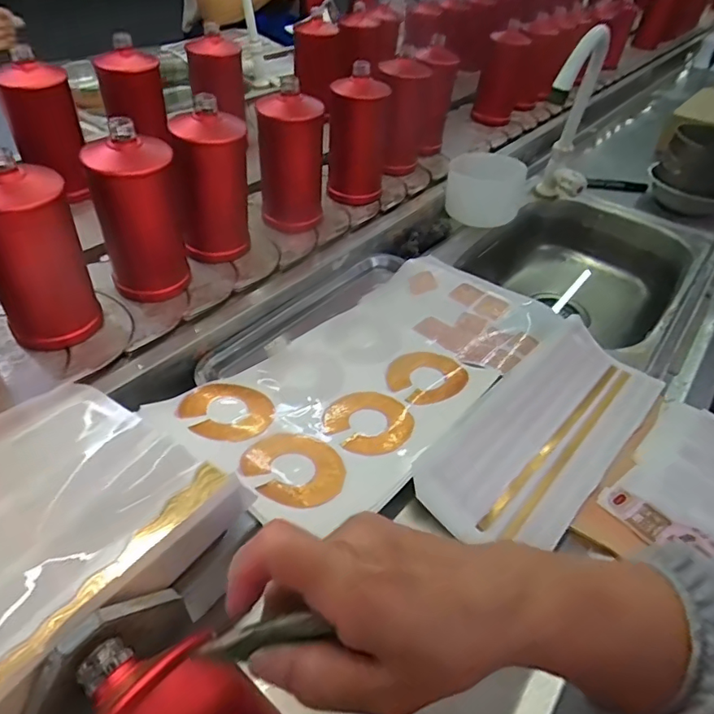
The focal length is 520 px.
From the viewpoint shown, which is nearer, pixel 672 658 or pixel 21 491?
pixel 672 658

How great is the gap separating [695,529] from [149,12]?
1888 mm

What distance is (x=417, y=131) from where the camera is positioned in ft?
2.919

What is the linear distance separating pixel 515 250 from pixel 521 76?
0.508 m

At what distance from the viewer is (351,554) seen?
8.20 inches

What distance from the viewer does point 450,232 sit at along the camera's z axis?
0.847 meters

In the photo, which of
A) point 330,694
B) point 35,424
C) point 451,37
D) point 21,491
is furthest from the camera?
point 451,37

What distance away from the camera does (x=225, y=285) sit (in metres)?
0.647

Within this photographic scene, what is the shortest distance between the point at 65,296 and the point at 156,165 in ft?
0.529

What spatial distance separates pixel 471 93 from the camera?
1.180 meters

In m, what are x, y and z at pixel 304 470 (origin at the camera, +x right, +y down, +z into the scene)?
(-0.046, 0.099, 0.453)

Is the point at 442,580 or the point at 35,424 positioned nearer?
the point at 442,580

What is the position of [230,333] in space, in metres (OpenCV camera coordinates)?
(-0.147, -0.027, 0.604)

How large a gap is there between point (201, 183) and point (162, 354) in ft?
0.723

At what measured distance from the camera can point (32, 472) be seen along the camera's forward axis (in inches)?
15.90

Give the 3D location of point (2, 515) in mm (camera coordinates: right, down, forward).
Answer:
(-260, 116, 381)

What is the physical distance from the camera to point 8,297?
508 millimetres

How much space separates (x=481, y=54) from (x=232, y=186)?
0.816 m

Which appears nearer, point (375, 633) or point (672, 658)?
point (375, 633)

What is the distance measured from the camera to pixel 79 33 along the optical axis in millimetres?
1545

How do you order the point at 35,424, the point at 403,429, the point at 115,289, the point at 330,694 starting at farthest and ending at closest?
the point at 115,289, the point at 403,429, the point at 35,424, the point at 330,694

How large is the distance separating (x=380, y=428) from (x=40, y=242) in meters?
0.365

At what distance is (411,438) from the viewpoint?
20.08 inches
